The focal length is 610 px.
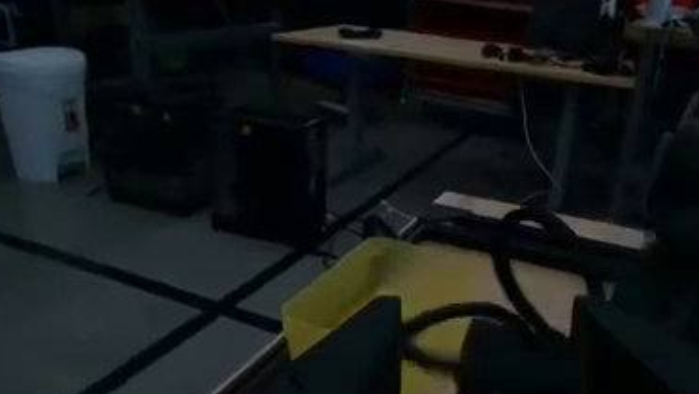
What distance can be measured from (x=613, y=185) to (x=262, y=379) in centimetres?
251.2

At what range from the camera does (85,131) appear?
3.346 metres

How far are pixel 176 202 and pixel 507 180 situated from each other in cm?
167.1

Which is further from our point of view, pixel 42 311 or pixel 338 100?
pixel 338 100

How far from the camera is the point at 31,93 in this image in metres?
3.076

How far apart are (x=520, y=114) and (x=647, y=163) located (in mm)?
764

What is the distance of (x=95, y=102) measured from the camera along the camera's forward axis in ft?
10.134

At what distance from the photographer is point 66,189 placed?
3.219 meters

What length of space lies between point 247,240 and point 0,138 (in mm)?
2086

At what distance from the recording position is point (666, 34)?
7.195 ft

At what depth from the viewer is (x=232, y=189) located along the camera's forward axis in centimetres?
269.3

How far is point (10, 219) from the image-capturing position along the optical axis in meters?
2.891

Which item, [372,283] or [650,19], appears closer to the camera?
[372,283]

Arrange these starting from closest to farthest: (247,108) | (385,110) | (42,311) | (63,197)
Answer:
1. (42,311)
2. (247,108)
3. (63,197)
4. (385,110)

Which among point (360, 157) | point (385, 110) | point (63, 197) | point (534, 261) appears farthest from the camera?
point (385, 110)

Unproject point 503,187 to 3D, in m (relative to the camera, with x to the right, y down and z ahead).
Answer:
(0.811, -0.050, 3.118)

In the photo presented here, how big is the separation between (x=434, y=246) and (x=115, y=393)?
1.366m

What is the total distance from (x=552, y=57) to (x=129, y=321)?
6.824 ft

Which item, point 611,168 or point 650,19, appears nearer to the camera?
point 650,19

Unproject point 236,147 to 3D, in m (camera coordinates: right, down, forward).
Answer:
(-0.454, -0.200, 2.619)

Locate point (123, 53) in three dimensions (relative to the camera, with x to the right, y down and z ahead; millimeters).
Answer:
(-1208, -775, 3536)

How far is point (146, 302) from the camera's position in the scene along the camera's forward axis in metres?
2.257

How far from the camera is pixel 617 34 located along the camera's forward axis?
8.039 ft
